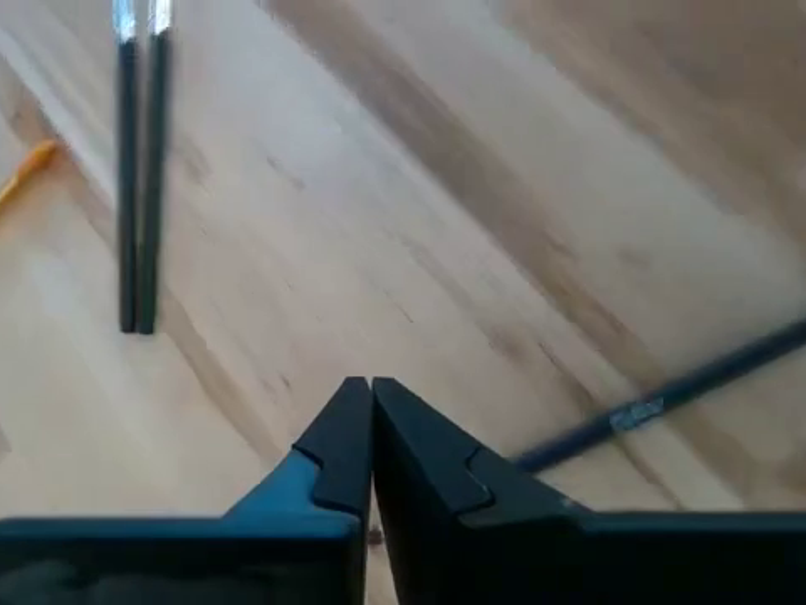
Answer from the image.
gripper to the dark-handled brush seen at 786,341 move?? left right up down fwd back
[m] Roughly is fine. Return JSON. Positive means right and up and forward. -> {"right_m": 0.10, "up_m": 0.00, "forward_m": 0.02}
